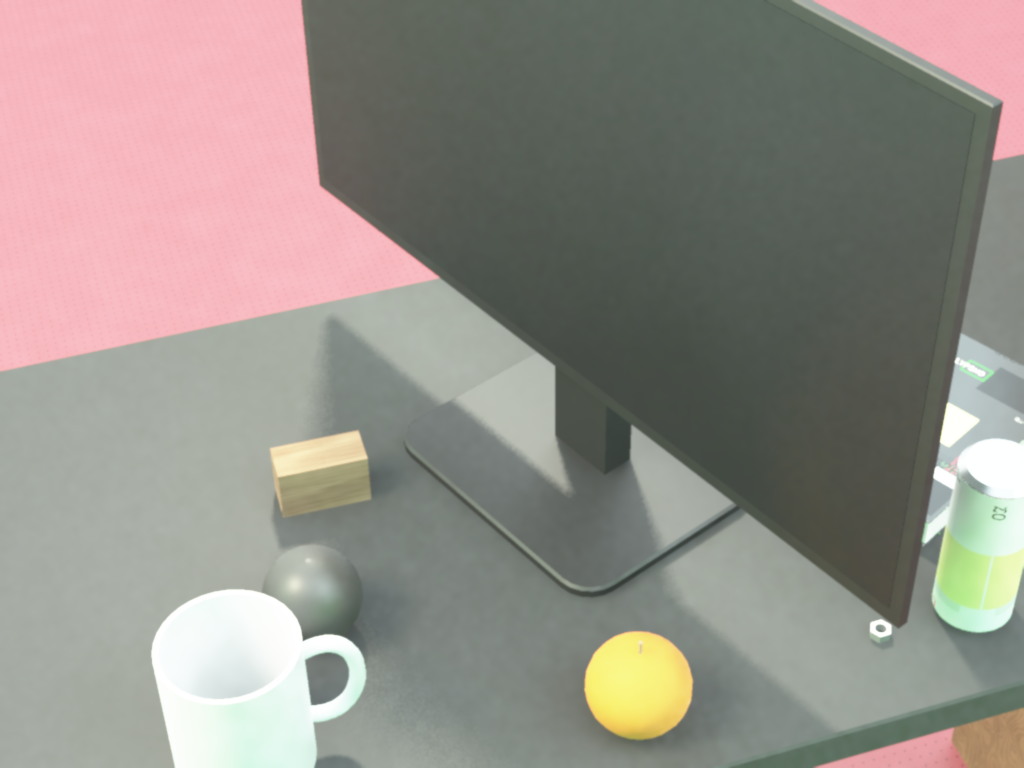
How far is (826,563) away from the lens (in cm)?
118.0

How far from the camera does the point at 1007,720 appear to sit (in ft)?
6.96

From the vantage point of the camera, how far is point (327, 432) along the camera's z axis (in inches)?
55.96

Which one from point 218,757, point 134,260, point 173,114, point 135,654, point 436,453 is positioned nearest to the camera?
point 218,757

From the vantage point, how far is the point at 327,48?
4.569 ft

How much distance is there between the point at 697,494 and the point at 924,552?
0.534ft

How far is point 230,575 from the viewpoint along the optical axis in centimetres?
131.4

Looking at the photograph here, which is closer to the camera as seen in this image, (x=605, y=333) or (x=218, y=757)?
(x=218, y=757)

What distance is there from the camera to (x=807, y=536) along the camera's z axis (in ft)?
3.88

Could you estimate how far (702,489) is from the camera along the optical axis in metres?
1.36

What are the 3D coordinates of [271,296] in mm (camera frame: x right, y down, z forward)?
(-373, -136, 2941)

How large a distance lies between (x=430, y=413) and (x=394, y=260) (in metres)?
1.60

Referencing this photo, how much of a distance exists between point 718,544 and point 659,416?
12.6 centimetres

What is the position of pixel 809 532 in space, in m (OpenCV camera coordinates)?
(0.185, 0.092, 1.179)

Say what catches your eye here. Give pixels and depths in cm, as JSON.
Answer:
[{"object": "ball", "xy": [316, 589], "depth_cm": 122.2}, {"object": "block", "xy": [321, 473], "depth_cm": 133.8}]

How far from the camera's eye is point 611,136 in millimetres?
1158

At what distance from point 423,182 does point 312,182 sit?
1829mm

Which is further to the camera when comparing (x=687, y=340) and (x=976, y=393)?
(x=976, y=393)
